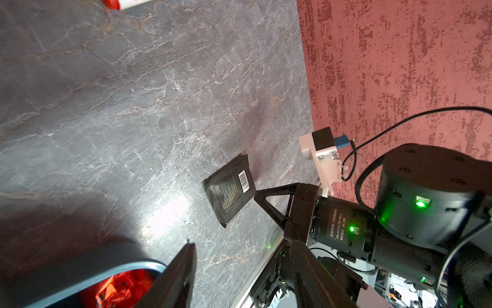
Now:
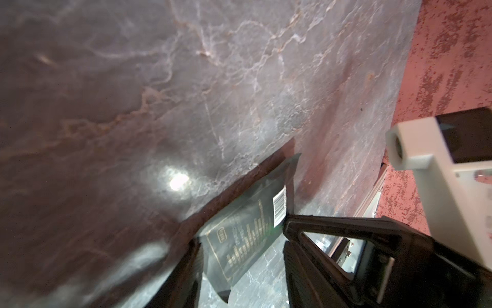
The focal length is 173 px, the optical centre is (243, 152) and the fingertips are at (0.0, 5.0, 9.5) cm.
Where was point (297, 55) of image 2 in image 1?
[218, 89]
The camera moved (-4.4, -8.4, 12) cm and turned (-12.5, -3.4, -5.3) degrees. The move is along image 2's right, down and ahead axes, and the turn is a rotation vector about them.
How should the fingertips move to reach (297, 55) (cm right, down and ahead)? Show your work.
In image 1: (218, 89)
Lens distortion: small
With the camera's turn undone = (218, 89) rotated by (12.5, 3.4, 5.3) degrees = (235, 40)
Shift in x = 235 - 297 = -62 px
Pixels from centre = 235 - 243 = -8 px
Depth = (focal length * move right - pixels from centre * move ahead) / shift = (173 * (-4.4) - (-8) * 12) / (-62) = (-761.2 - (-96)) / (-62) = -665.2 / (-62) = 10.7 cm
Right of the camera ≈ 3.3 cm
Down from the camera ≈ -5.6 cm
Offset = (right, down, depth) - fingertips = (3.3, -5.6, 10.7) - (0.0, 5.0, 9.5) = (3.3, -10.6, 1.2) cm
Would the fingertips close on that exact spot? no
